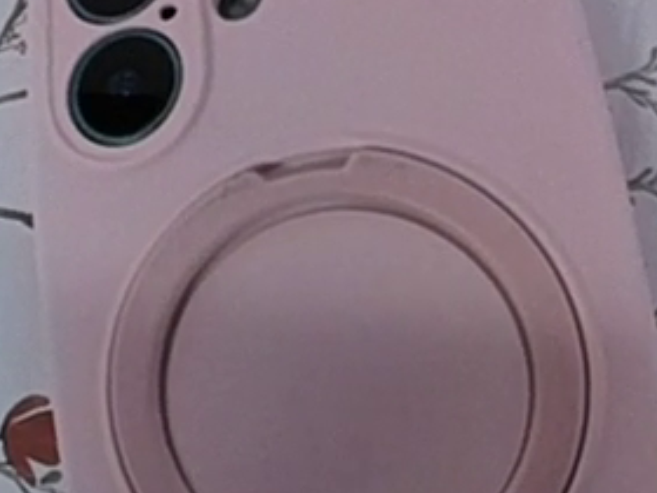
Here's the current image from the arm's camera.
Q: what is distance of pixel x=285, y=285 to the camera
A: 9.3 cm
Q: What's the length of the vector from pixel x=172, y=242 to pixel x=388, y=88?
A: 3.2 cm
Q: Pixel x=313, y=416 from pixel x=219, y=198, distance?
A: 2.8 cm
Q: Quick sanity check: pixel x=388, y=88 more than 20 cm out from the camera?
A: No
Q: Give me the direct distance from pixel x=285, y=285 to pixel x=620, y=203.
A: 4.1 cm
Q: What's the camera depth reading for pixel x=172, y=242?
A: 9.7 cm
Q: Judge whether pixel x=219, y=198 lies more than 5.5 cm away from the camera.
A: Yes
